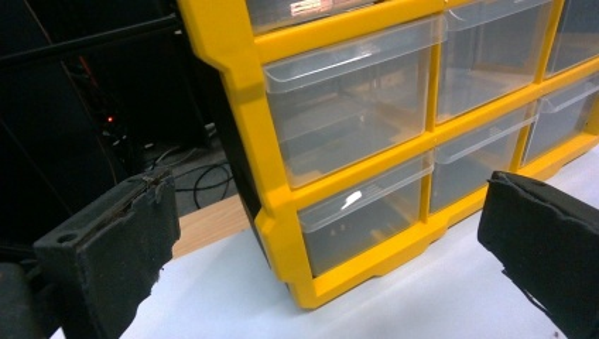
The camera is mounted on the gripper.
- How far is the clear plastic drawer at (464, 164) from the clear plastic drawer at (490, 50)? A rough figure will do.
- 10 centimetres
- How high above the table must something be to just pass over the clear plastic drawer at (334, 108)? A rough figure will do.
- 20 centimetres
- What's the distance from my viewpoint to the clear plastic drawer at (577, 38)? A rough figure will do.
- 26 centimetres
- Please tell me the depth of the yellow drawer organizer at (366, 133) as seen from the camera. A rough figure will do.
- 20 centimetres
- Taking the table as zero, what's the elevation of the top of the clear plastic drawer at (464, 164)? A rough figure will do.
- 10 centimetres
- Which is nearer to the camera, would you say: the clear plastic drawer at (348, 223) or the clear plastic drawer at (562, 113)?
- the clear plastic drawer at (348, 223)
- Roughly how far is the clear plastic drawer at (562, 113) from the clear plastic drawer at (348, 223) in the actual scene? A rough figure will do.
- 26 centimetres
